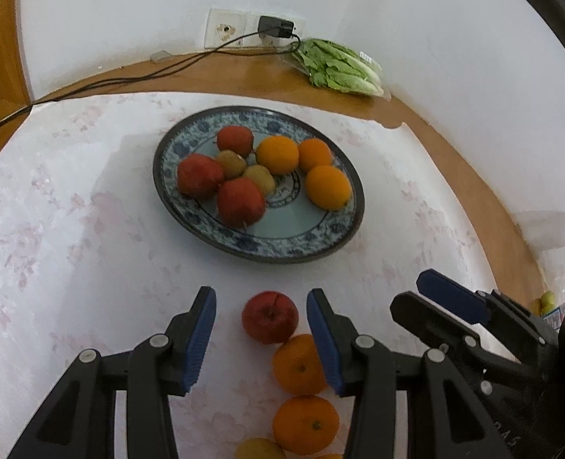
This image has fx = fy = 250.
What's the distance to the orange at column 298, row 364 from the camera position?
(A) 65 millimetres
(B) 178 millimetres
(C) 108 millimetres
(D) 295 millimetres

(C) 108 millimetres

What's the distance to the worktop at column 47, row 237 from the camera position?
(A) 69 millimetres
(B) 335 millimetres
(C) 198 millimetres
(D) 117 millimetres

(D) 117 millimetres

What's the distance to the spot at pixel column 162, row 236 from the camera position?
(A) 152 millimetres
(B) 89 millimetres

(A) 152 millimetres

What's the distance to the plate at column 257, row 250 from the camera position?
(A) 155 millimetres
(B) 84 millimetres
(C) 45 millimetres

(A) 155 millimetres

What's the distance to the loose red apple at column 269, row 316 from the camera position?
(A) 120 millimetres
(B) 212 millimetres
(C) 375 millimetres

(A) 120 millimetres

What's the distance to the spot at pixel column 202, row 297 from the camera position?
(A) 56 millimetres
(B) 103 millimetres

(B) 103 millimetres

